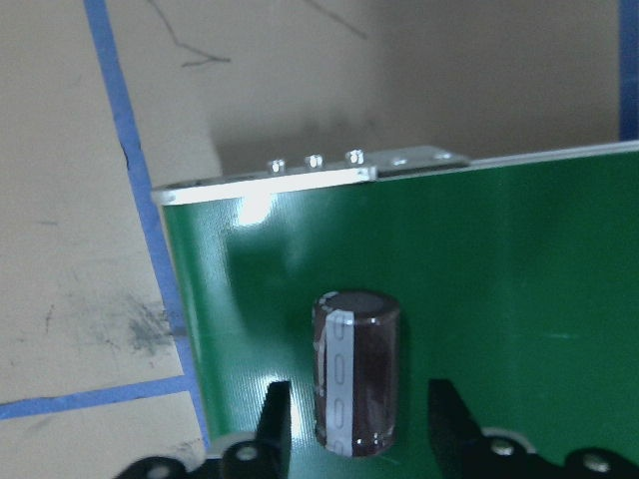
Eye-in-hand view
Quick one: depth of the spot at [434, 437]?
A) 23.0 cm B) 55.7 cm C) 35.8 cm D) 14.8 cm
D) 14.8 cm
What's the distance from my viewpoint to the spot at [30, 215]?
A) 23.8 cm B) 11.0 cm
A) 23.8 cm
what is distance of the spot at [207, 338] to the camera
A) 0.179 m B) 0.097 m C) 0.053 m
A) 0.179 m
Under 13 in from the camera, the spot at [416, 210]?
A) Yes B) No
A) Yes
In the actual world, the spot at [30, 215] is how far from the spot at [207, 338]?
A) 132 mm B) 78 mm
A) 132 mm
